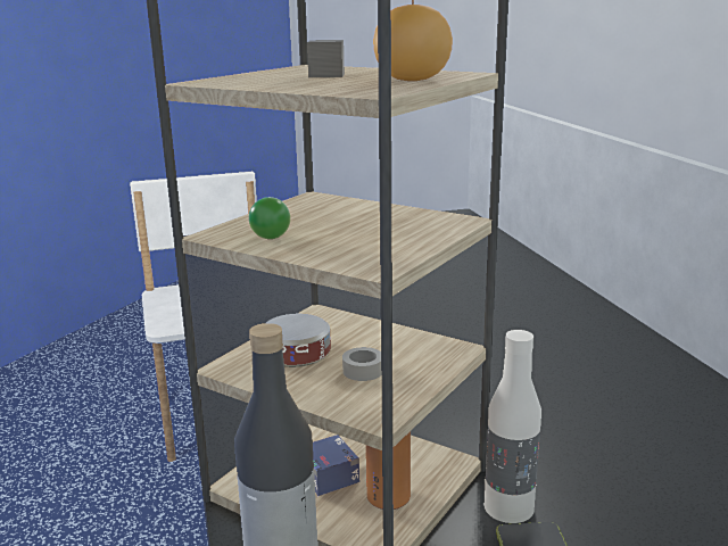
Find the depth of the bottle at pixel (274,454). [inches]
27.1 inches.
Of the ball at pixel (270,217) and the surface at (207,362), which is a longer way from the camera?
The surface at (207,362).
So how far away from us is the block at pixel (325,58) in this picture, in inches?
30.7 inches.
depth from camera for the surface at (356,512)
[inches]
34.5 inches.
Please report the distance between the lens and the surface at (324,215). [inches]
34.8 inches.
